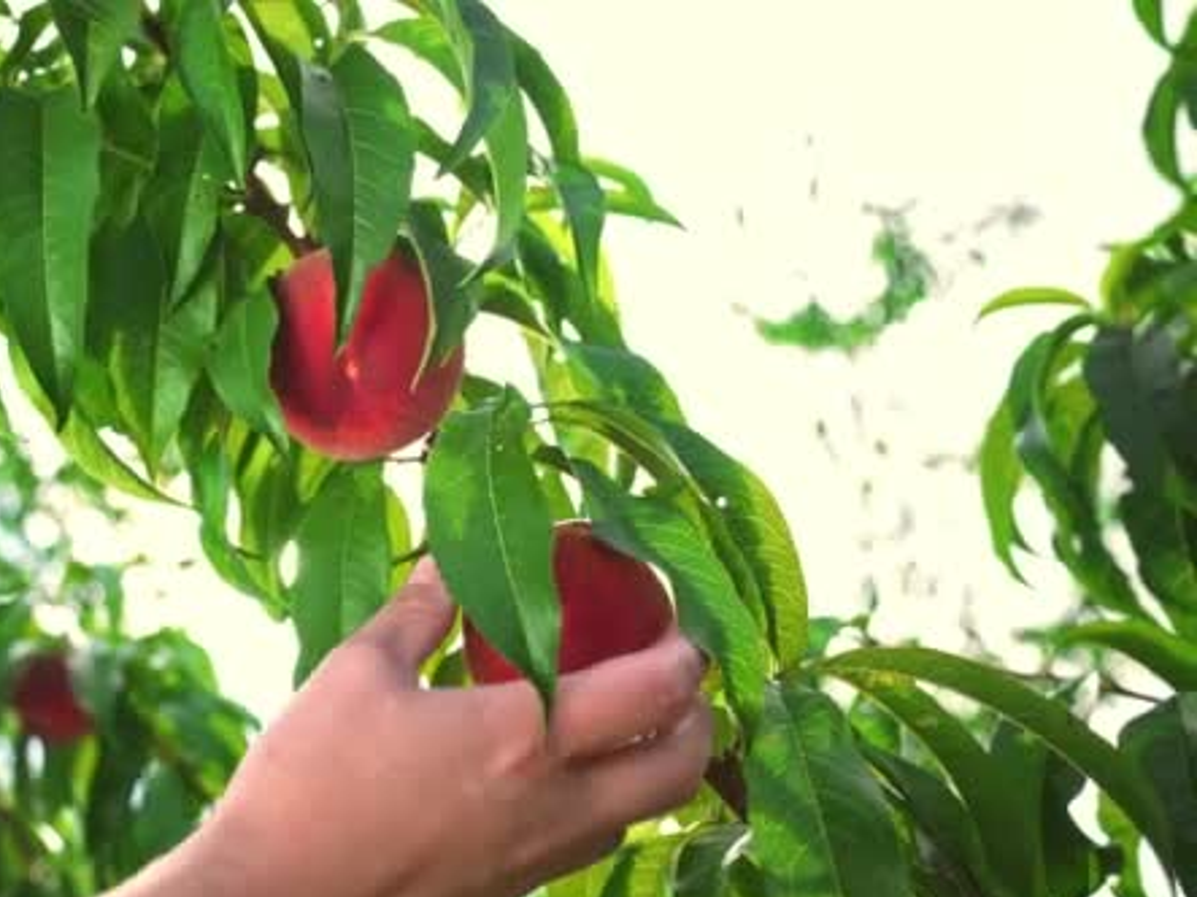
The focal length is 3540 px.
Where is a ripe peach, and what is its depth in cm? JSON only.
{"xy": [587, 606], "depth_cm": 111.0}
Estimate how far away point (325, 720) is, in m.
1.041
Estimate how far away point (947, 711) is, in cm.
117.0
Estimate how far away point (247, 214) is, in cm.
118.7
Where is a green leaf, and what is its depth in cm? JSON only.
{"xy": [1025, 717], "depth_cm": 115.4}
